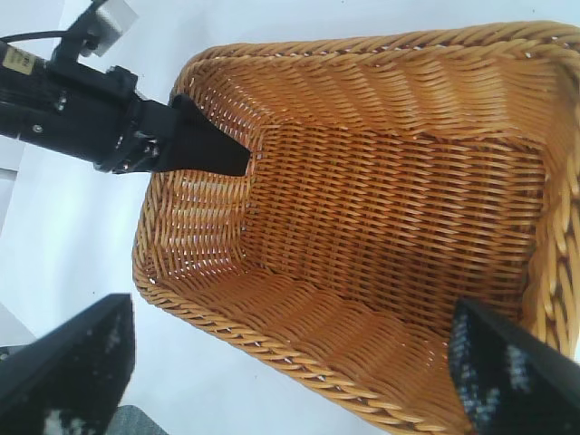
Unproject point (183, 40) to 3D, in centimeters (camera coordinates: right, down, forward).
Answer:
(-11.4, -17.4, 48.8)

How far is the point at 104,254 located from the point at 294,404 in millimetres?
279

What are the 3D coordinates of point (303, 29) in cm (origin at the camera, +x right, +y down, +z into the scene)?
(0.9, -15.0, 39.3)

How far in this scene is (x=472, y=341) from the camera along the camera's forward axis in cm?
10.9

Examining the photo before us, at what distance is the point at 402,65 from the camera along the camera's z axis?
25.0 centimetres

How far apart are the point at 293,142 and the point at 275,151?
0.018 m

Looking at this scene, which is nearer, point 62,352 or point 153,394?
point 62,352

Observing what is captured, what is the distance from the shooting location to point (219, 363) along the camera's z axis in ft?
1.250

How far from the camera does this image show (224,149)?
340 millimetres

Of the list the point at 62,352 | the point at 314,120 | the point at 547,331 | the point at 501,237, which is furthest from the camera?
the point at 314,120

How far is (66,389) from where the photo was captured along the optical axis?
0.088 m

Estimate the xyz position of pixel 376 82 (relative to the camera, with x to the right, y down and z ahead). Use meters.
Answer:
(0.049, -0.073, 0.275)

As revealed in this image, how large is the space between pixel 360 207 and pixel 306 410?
0.481 feet

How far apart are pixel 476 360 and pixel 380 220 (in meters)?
0.210

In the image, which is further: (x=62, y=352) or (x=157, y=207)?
(x=157, y=207)

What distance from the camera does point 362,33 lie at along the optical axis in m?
0.356

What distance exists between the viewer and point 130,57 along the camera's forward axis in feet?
1.772

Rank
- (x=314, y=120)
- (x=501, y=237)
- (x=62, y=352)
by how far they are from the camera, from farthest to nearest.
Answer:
(x=314, y=120)
(x=501, y=237)
(x=62, y=352)

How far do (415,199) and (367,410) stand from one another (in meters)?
0.146

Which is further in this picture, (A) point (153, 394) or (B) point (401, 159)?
(A) point (153, 394)

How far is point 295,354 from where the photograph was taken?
0.240 meters

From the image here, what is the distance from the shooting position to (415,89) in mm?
267

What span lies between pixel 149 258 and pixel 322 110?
0.545ft
